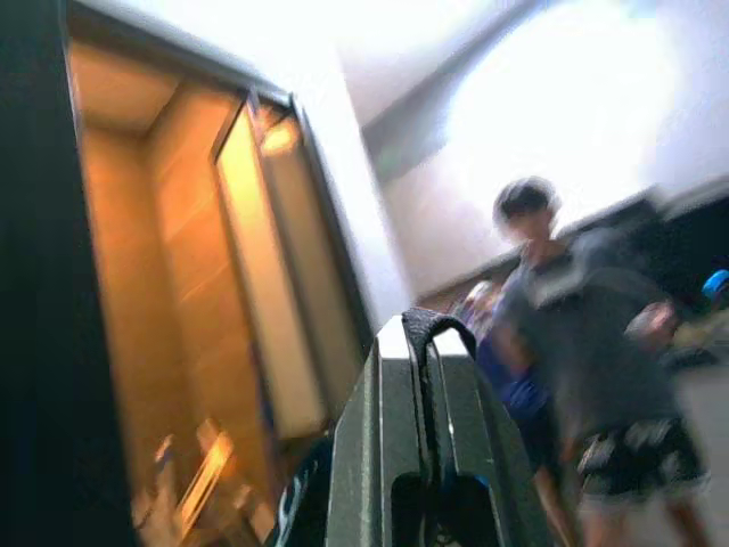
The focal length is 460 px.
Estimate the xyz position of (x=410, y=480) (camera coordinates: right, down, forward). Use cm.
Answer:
(0.7, 3.2, 6.8)

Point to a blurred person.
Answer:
[582,342]

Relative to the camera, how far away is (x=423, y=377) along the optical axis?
8.3 centimetres

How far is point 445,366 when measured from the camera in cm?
8.3

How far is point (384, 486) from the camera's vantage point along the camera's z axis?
0.218 feet

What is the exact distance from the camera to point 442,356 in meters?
0.09

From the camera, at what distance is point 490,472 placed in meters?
0.07

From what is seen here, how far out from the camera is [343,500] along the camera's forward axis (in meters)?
0.07

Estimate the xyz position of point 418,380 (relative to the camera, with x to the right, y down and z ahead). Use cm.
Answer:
(0.9, 2.0, 8.2)

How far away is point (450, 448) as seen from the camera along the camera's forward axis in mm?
70

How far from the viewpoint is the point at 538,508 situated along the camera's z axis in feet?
0.22
